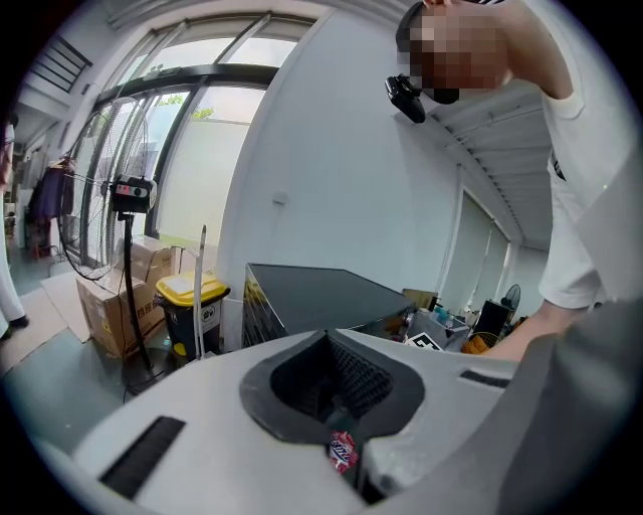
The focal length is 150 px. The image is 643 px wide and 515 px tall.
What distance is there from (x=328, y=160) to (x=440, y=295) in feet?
6.66

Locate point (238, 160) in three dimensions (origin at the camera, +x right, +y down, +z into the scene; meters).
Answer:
(-0.626, -0.709, 0.933)

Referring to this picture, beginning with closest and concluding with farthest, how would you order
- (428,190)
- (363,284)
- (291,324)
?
(291,324), (363,284), (428,190)

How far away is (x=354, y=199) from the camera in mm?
1200

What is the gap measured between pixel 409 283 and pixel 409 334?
1.963ft

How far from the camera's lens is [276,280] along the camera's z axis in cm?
52.5

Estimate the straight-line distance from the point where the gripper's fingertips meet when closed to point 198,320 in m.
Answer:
0.98

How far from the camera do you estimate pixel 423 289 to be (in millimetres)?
1590

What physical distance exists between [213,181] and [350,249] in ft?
4.71

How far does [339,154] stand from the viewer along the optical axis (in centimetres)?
110.3

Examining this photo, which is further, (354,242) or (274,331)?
(354,242)

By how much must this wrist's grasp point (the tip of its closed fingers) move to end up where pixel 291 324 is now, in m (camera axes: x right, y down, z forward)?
(-0.068, 0.080, 0.166)

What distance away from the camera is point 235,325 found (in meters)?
1.02

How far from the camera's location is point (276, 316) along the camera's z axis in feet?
0.96

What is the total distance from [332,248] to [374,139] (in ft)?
3.55

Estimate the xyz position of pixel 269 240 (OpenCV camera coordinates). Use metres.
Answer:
(-0.401, -0.113, 1.104)

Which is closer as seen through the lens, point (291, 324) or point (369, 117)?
point (291, 324)

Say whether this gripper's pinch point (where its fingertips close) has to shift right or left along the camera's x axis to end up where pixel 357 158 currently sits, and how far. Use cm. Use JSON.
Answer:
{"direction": "right", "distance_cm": 28.1}

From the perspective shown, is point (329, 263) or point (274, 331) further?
point (329, 263)

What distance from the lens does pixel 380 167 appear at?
120.3 cm

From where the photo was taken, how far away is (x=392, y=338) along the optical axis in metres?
0.47

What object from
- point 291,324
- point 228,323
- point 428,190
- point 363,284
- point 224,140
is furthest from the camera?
point 428,190

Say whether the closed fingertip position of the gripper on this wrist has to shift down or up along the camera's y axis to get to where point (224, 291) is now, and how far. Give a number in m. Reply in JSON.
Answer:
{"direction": "down", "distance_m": 0.200}

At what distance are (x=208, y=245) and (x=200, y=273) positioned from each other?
81.4cm

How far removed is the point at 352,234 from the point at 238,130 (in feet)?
4.99

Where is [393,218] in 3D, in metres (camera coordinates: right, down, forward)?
(0.655, -0.346, 1.321)

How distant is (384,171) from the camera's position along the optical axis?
121.9 cm
